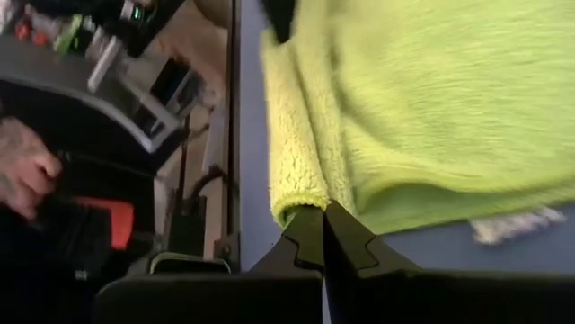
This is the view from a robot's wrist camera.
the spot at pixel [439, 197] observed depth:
11.7 cm.
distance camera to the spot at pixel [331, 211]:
9.2 cm.
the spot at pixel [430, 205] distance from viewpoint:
11.9 cm.
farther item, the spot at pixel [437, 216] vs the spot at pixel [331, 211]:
The spot at pixel [437, 216].
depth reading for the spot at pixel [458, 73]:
12.9 cm.
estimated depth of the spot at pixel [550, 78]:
11.0 cm.
